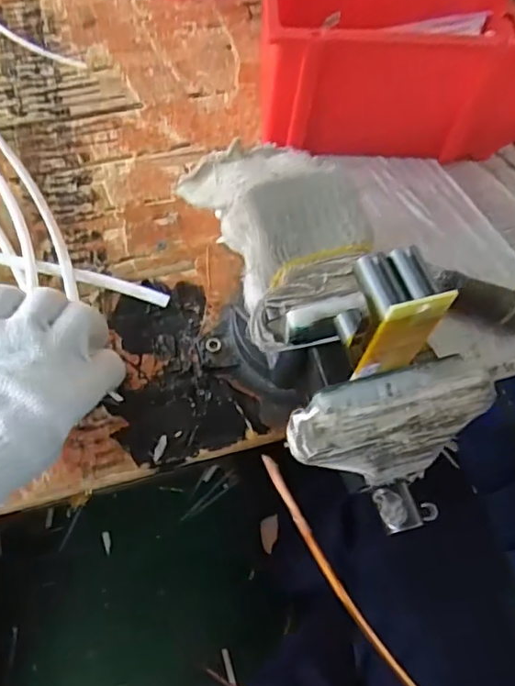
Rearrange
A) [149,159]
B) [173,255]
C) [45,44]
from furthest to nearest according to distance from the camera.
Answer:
[45,44] > [149,159] > [173,255]

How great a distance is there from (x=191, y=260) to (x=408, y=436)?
252 mm

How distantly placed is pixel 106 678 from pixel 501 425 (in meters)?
0.89

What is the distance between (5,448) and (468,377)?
0.25 metres

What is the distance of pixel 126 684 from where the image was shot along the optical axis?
0.97 metres

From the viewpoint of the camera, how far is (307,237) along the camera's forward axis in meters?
0.35

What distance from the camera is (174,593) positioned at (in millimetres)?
1066

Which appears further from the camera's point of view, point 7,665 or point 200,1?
point 7,665

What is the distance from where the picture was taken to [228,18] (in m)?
0.63

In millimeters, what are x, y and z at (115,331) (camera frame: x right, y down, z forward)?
(-109, -8, 433)

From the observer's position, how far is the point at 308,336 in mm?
309

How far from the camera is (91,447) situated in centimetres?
39.1

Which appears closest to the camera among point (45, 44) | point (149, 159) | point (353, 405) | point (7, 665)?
point (353, 405)

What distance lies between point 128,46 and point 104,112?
95mm

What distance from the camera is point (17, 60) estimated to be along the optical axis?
22.42 inches

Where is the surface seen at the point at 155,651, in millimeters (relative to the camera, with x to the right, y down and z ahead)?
(-191, 580, 1011)

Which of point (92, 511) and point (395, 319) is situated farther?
point (92, 511)

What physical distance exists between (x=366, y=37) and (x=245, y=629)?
3.168ft

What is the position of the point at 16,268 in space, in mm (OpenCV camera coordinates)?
(-189, -57, 444)

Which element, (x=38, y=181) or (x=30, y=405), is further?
(x=38, y=181)

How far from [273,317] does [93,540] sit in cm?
93.6

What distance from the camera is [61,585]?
1038mm

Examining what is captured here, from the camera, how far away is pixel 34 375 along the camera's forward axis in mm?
310
